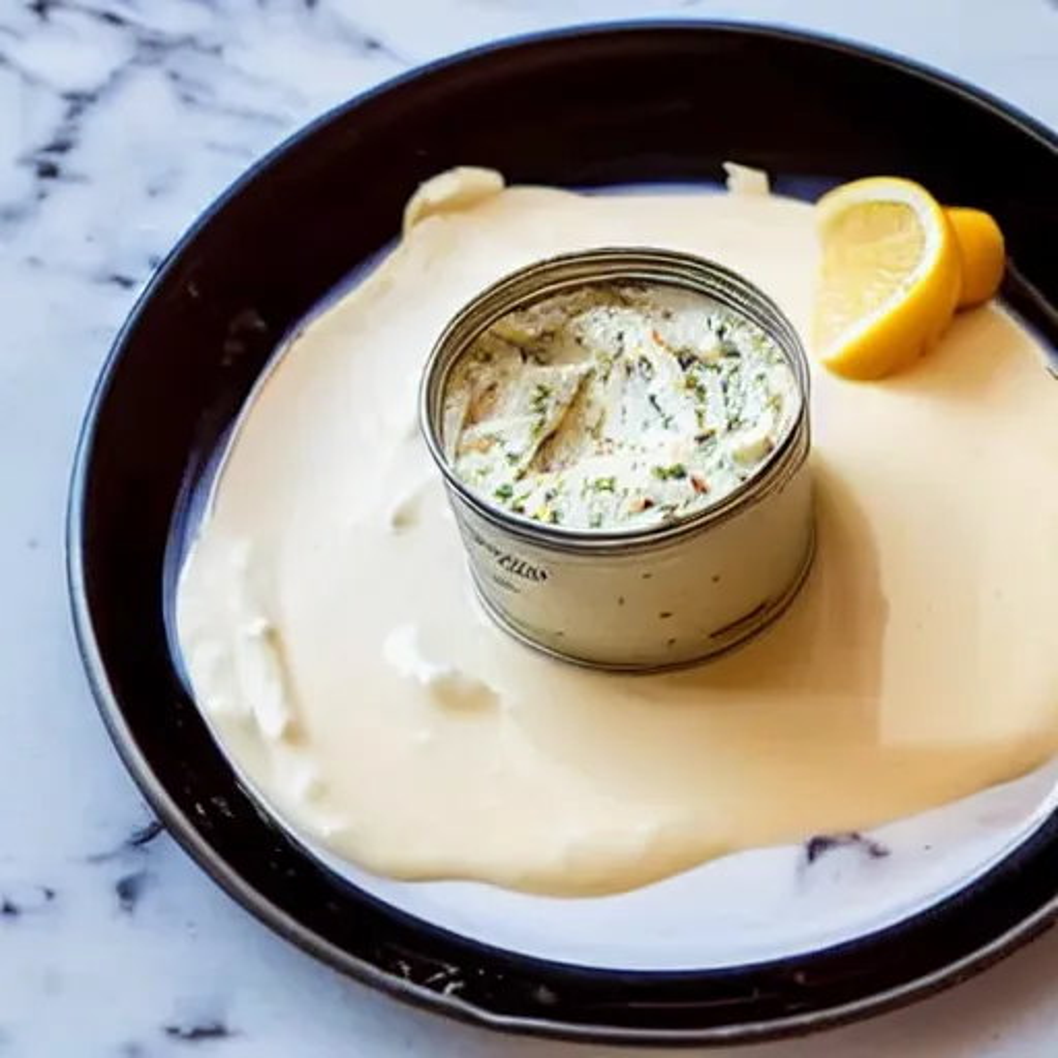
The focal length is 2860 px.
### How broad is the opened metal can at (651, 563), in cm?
8.9 cm.

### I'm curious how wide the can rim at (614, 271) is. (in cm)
8.5 cm.

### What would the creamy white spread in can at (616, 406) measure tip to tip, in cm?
7.6 cm.

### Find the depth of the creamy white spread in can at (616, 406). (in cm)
61.4 cm.

